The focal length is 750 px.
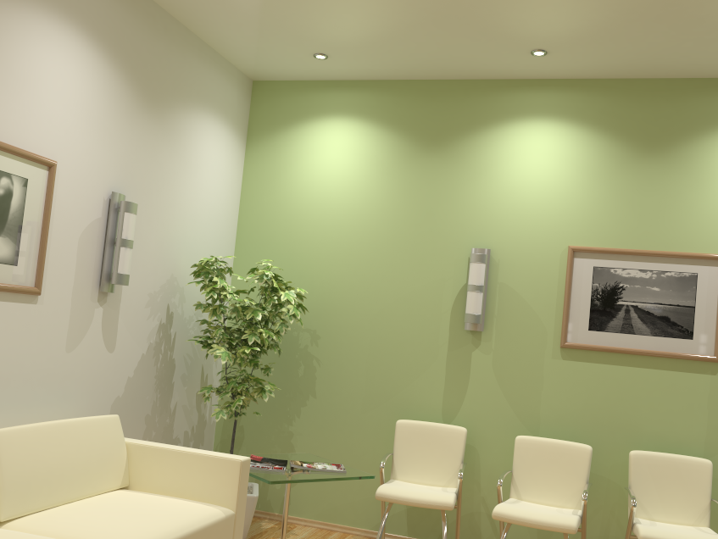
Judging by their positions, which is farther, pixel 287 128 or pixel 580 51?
pixel 287 128

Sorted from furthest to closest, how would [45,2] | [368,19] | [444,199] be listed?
1. [444,199]
2. [368,19]
3. [45,2]

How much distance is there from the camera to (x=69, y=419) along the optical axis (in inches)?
145

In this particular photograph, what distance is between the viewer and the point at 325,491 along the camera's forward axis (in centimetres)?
547

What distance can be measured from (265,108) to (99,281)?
223 centimetres

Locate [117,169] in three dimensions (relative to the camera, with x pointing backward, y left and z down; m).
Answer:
(-4.42, 1.41, -0.58)

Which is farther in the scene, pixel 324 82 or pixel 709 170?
pixel 324 82

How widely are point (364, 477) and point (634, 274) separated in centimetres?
225

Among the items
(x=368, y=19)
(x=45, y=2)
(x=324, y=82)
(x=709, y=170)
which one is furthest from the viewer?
(x=324, y=82)

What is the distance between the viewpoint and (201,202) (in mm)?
5360

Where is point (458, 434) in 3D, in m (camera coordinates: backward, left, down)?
(-5.07, -0.67, 1.12)

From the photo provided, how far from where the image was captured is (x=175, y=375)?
5173 millimetres

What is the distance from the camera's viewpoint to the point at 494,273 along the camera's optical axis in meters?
5.27

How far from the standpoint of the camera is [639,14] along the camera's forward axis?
4.19 meters

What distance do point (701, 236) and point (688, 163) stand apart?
1.60ft

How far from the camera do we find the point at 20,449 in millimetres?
3312

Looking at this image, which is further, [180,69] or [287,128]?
[287,128]

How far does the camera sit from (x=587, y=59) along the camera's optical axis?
16.1 feet

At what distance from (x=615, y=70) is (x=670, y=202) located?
0.95 m

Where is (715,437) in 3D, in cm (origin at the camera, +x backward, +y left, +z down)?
(-474, -227, 107)

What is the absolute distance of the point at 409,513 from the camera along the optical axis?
5.26 metres

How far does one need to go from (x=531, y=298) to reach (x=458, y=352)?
633mm

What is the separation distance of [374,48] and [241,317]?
2.01m
